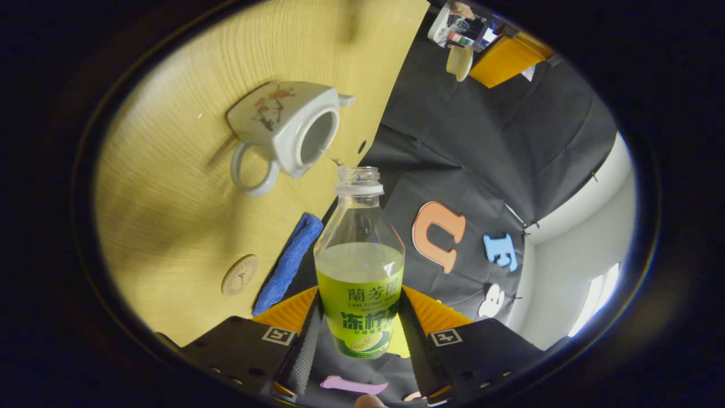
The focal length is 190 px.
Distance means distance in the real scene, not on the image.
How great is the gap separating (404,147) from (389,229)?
35.75 inches

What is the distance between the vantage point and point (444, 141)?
2.801 ft

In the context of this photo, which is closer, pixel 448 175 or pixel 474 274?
pixel 474 274

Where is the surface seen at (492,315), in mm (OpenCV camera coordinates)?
(785, 749, 716)

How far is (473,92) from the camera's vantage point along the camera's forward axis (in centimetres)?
71.8

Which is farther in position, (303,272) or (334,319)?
(303,272)

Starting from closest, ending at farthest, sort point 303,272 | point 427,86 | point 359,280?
point 359,280, point 303,272, point 427,86

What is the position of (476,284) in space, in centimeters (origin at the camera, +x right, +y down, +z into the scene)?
(58.3, 45.2, 74.8)

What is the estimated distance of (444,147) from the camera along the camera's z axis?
2.914 feet

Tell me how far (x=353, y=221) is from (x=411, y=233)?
0.668 metres

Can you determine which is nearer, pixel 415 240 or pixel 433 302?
pixel 433 302

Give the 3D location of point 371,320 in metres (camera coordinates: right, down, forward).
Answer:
(0.004, 0.082, 0.098)

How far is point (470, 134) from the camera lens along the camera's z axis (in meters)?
0.775

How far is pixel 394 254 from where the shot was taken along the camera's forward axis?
10.1cm

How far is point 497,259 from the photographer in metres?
0.863

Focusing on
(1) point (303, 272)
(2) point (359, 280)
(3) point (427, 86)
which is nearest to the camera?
(2) point (359, 280)

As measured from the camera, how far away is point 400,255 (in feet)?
0.341

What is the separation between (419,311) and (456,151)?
1013 mm

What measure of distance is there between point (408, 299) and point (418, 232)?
2.191 ft

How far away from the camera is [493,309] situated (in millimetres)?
733

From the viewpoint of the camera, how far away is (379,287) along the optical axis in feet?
0.304

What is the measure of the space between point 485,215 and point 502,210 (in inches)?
9.83

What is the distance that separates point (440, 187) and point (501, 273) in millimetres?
752
